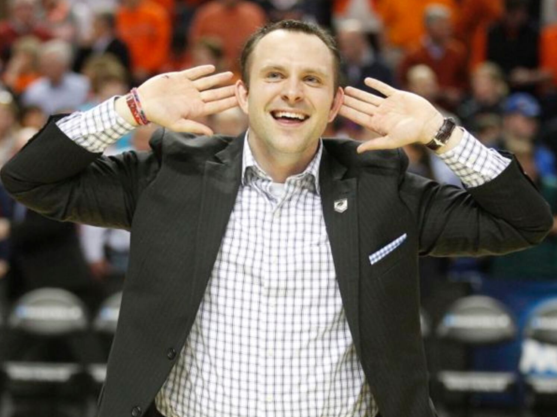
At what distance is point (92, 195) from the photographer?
418cm

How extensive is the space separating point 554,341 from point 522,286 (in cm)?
65

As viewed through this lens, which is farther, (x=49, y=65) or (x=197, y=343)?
(x=49, y=65)

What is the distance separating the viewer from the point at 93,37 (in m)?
13.2

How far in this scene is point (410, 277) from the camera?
413 cm

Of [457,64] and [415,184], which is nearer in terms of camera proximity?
[415,184]

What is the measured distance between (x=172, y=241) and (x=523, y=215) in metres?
1.18

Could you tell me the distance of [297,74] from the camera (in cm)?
413

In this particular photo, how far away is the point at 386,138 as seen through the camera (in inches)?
165

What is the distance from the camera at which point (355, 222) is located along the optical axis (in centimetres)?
411

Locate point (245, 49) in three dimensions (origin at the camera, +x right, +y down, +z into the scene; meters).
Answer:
(-0.11, -0.56, 4.33)

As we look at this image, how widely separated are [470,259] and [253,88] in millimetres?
5666

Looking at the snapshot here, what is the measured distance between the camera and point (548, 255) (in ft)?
29.9

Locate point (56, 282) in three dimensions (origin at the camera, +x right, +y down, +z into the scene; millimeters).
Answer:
(-1562, 525, 8737)

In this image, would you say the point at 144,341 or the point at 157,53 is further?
the point at 157,53

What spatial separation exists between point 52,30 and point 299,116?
9583 mm

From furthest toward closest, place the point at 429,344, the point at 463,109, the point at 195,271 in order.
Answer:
the point at 463,109 > the point at 429,344 > the point at 195,271

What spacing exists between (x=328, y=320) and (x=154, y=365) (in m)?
0.59

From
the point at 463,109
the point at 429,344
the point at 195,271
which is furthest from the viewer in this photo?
the point at 463,109

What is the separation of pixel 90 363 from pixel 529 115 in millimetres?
4691

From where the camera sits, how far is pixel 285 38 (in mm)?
4172

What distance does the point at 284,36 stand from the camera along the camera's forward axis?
4.18 meters

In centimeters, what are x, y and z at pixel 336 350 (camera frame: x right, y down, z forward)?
(19, 47, 407)
